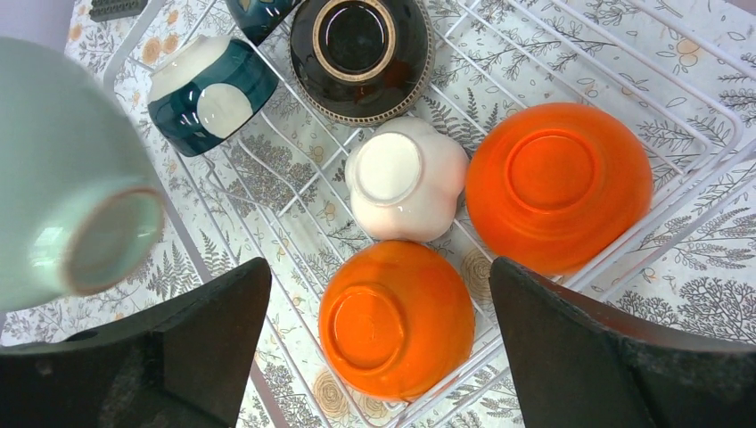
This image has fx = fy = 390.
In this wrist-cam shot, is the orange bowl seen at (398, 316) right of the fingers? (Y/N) Y
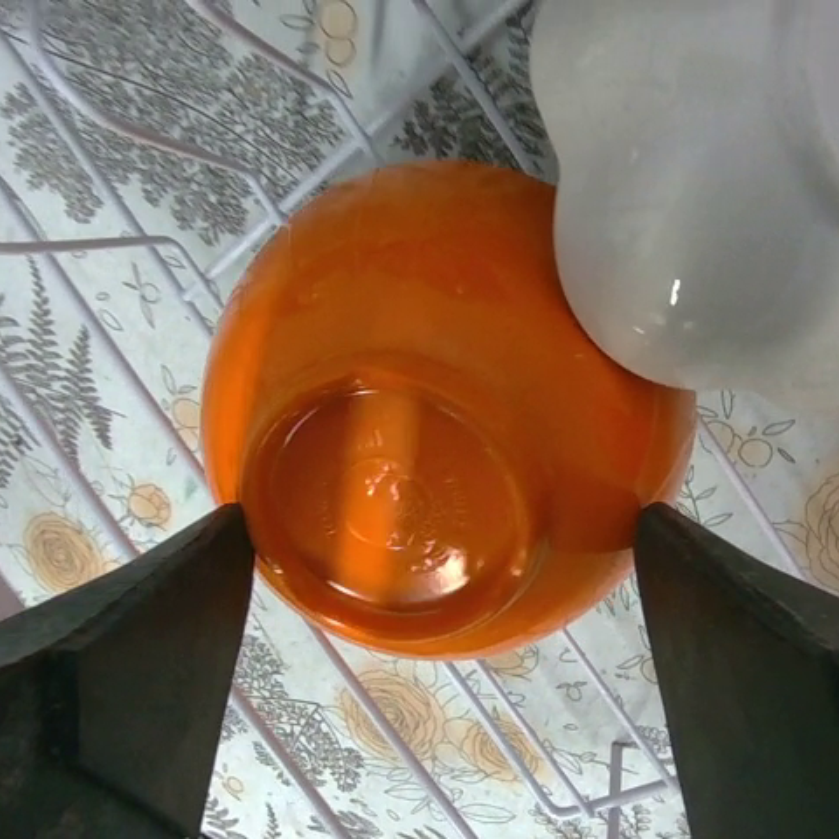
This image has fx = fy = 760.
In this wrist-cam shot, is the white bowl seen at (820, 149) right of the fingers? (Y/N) Y
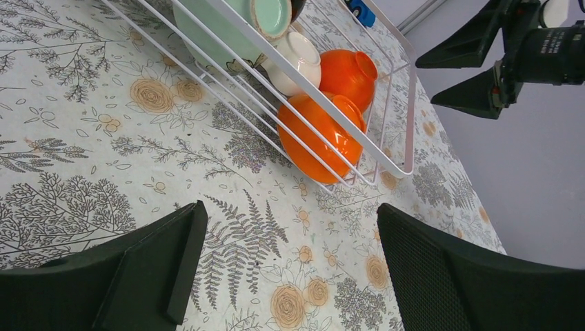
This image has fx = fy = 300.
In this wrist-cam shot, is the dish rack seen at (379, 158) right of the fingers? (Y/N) Y
